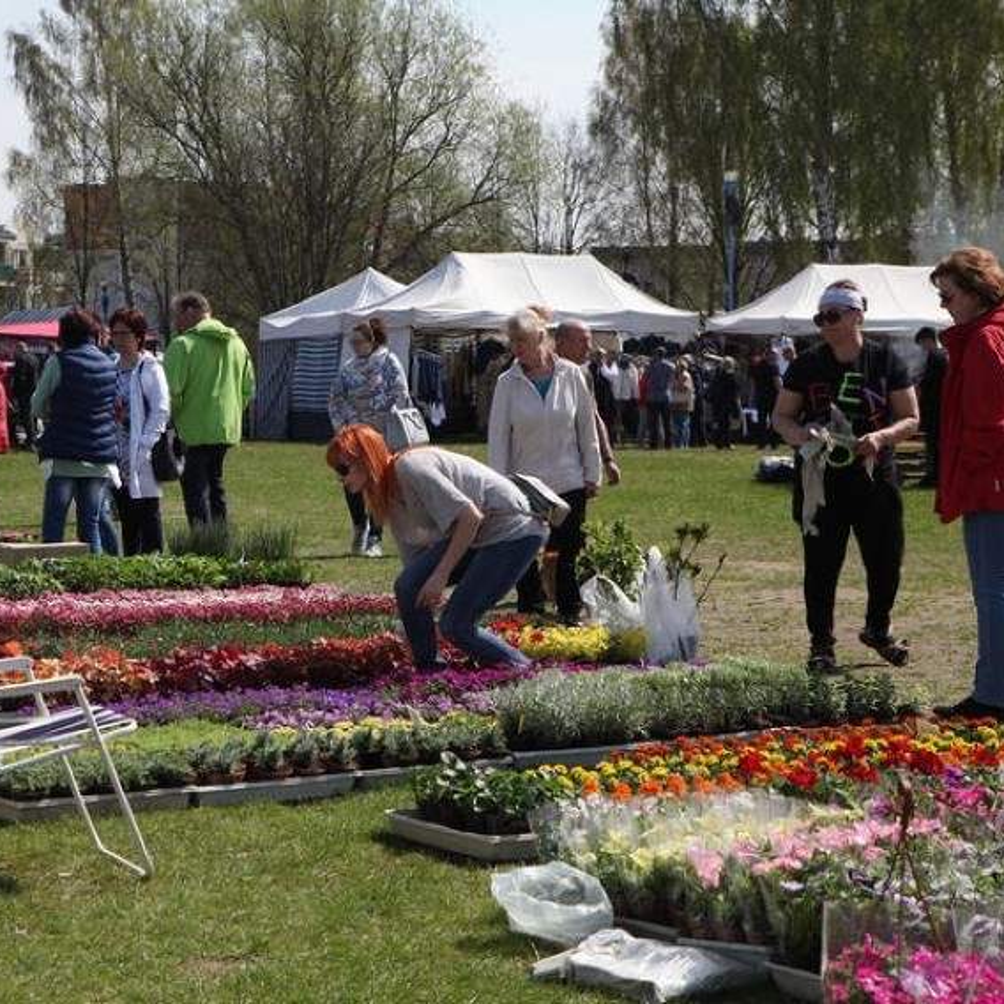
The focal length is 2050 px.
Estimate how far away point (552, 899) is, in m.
5.738
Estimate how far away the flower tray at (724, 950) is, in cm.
532.0
